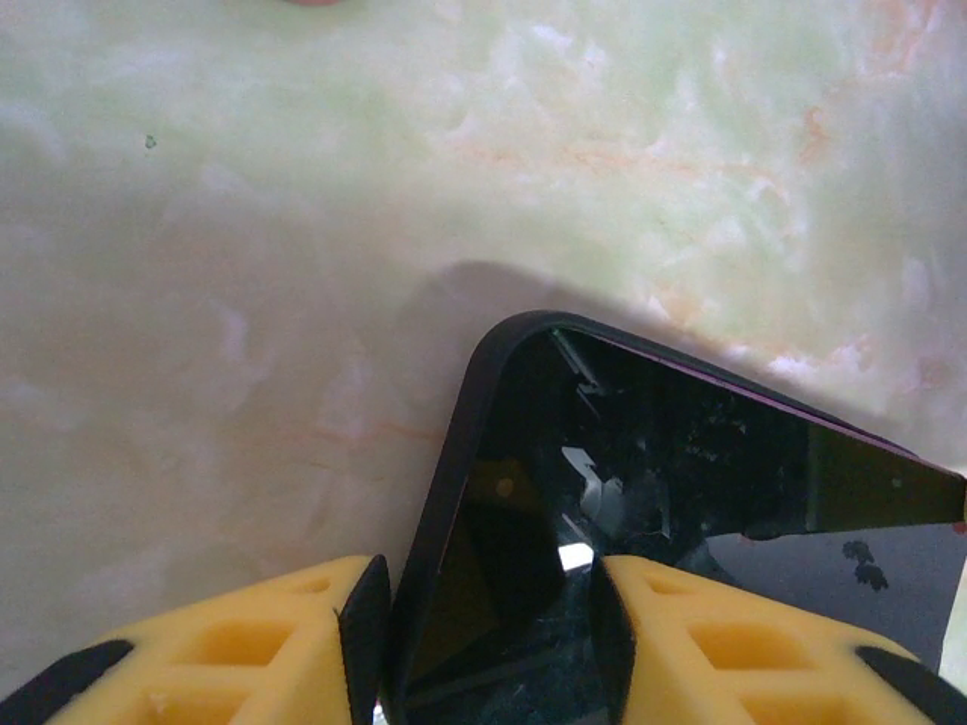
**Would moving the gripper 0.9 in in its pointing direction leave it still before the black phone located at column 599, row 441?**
no

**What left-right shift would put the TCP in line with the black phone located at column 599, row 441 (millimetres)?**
18 mm to the right

